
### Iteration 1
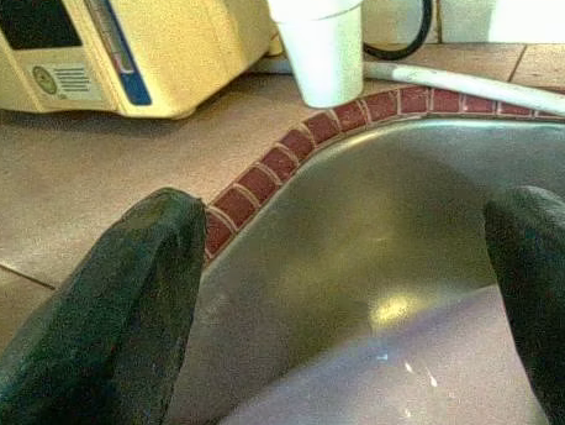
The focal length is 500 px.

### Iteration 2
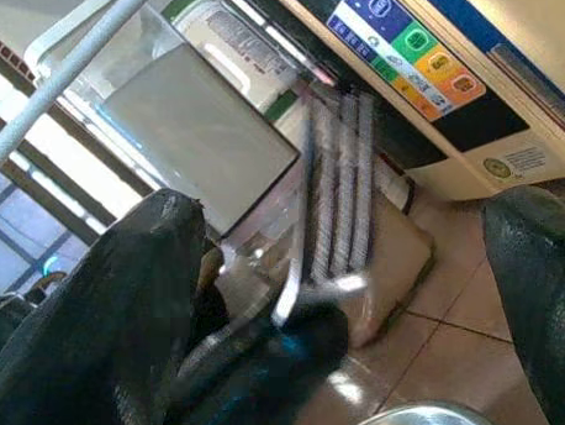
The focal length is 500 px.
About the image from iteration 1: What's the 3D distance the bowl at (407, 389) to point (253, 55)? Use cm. 21.7 centimetres
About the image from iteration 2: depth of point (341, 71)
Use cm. 36.6 centimetres
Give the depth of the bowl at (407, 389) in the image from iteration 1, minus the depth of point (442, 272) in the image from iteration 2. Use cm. -19.6 centimetres
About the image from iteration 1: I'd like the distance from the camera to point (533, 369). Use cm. 8.2 centimetres
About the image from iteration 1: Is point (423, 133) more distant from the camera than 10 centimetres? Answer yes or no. yes
